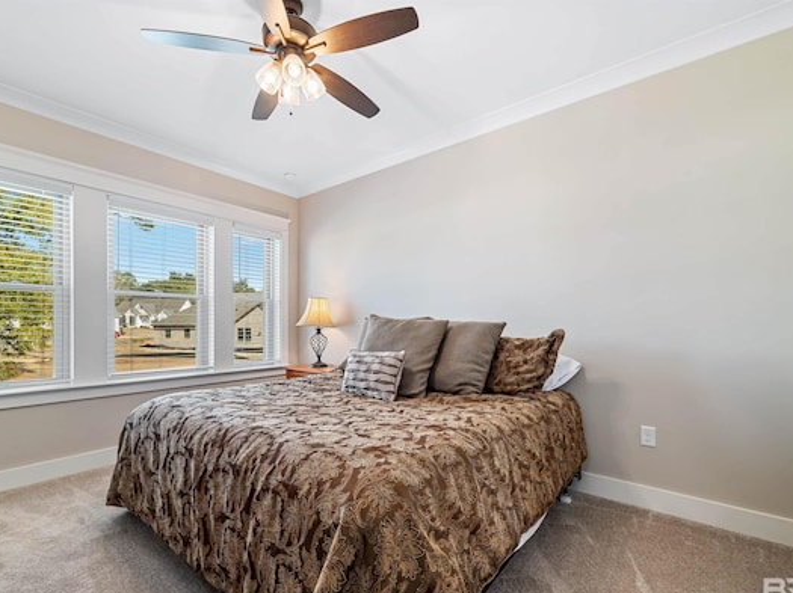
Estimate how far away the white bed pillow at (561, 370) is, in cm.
254.9
